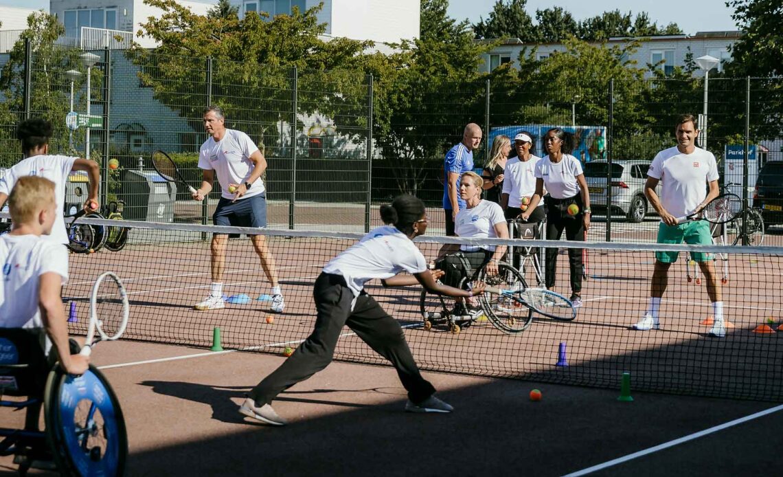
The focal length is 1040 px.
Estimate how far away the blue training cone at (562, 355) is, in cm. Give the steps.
Opposite edges: (561, 341), (561, 367)
True size ≈ 19.2 cm
Apparent size = 367 - 341 = 26 px
Depth = focal length * true size / apparent size = 1040 * 19.2 / 26 = 768.0 cm
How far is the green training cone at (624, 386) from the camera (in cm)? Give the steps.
Opposite edges: (623, 372), (627, 402)
True size ≈ 19.5 cm
Apparent size = sqrt((627 - 623)^2 + (402 - 372)^2) = 30 px
Depth = focal length * true size / apparent size = 1040 * 19.5 / 30 = 676.0 cm
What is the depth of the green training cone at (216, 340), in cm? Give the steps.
Opposite edges: (216, 326), (216, 351)
True size ≈ 20.1 cm
Apparent size = 351 - 326 = 25 px
Depth = focal length * true size / apparent size = 1040 * 20.1 / 25 = 836.2 cm
